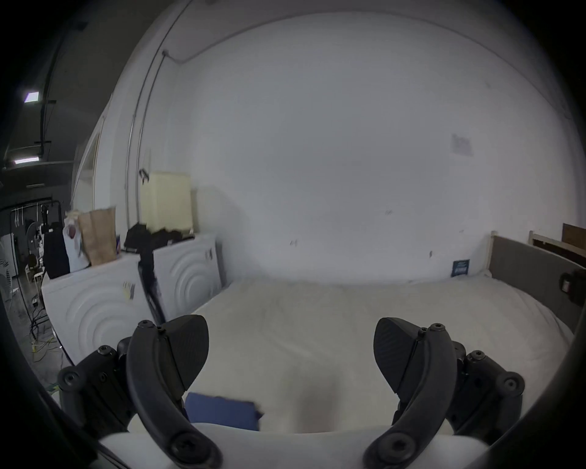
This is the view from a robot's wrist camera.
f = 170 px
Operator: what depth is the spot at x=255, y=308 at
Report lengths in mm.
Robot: Maybe 829mm.
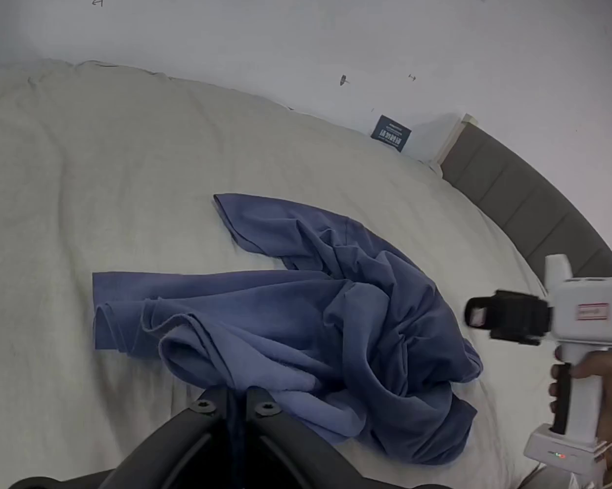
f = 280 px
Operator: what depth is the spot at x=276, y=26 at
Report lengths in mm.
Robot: Maybe 815mm.
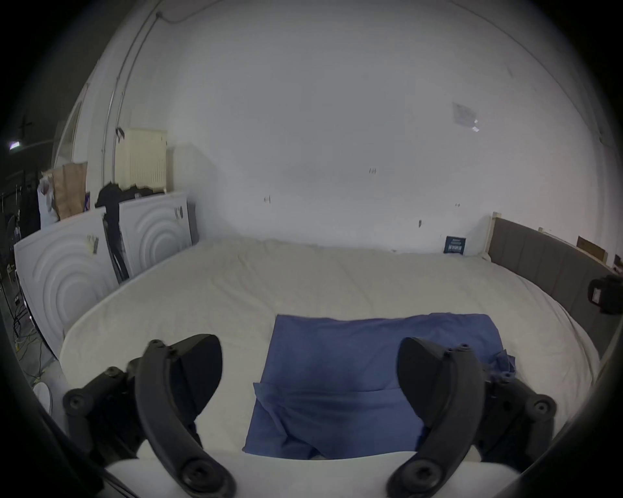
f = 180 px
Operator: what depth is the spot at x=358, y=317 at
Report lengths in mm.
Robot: Maybe 481mm.
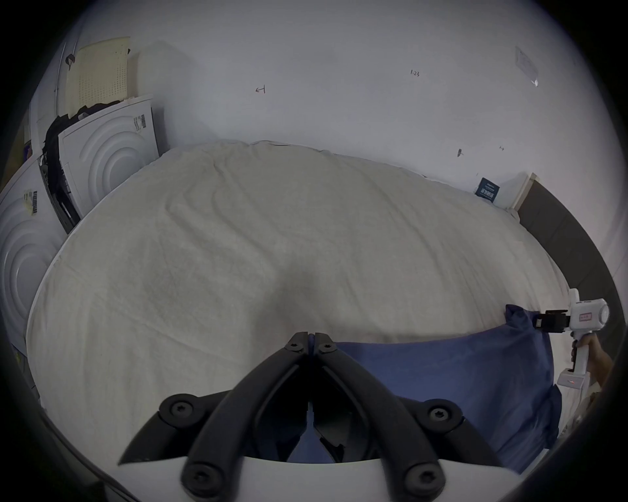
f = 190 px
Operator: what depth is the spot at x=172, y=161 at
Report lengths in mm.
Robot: Maybe 515mm.
